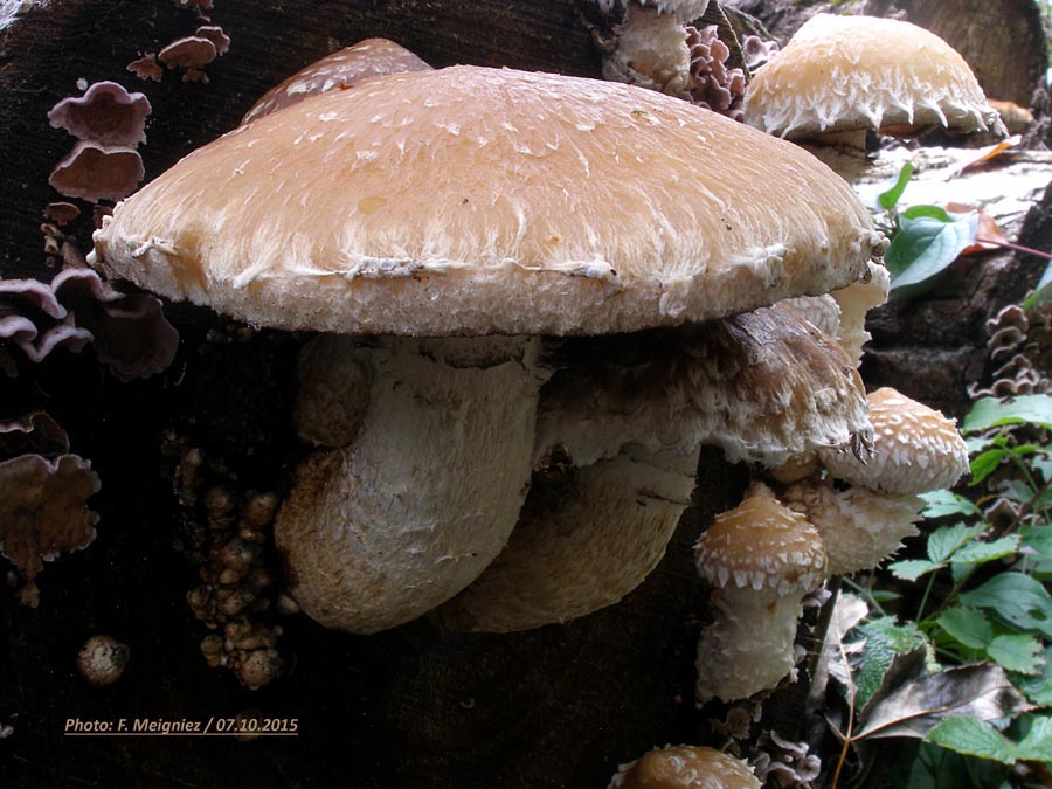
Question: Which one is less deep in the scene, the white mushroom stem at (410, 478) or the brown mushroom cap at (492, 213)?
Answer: the brown mushroom cap

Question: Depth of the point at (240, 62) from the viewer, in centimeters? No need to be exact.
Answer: around 26 centimeters

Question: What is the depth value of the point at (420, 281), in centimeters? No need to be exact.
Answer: around 17 centimeters

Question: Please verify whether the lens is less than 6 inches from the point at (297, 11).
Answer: no

